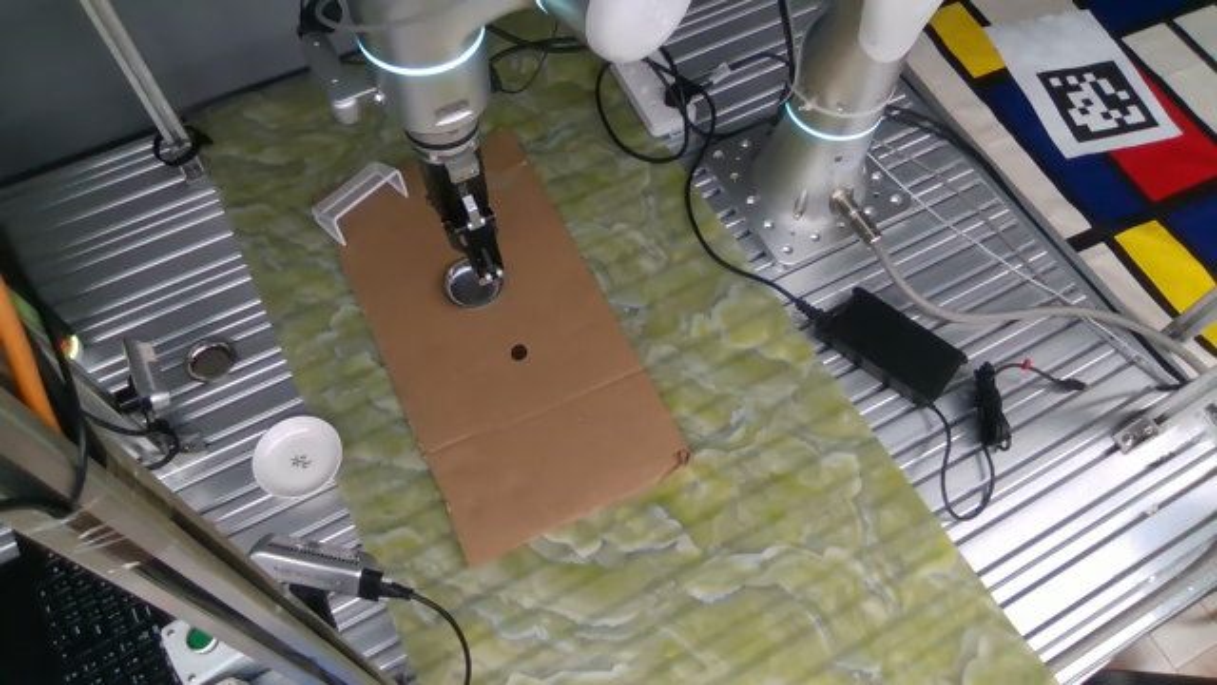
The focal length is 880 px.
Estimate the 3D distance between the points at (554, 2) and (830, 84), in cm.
48.1
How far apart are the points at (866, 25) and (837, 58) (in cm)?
6.6
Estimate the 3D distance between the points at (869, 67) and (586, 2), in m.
0.48
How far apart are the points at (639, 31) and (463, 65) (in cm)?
15.2
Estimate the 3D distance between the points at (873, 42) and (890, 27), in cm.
2.8
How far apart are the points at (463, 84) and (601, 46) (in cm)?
13.6
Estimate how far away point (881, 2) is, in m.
0.89
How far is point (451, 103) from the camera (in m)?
0.73
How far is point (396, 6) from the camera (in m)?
0.63
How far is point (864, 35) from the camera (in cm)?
94.1
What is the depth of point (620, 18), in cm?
62.4
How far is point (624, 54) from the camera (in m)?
0.66
